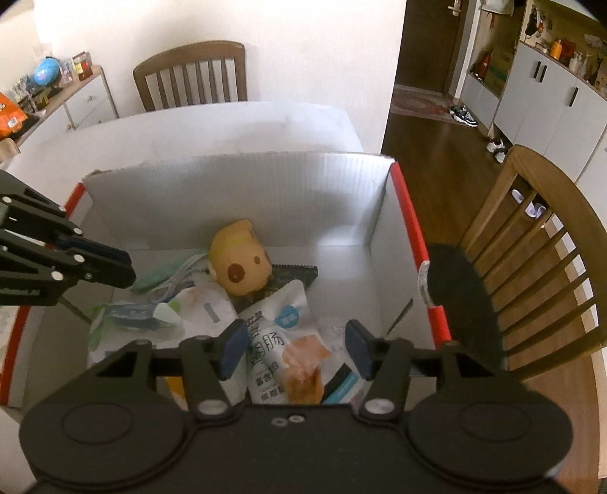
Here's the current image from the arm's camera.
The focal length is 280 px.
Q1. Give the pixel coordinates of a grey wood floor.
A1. The camera can't see the grey wood floor from here.

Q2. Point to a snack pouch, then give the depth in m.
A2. (280, 341), 0.174 m

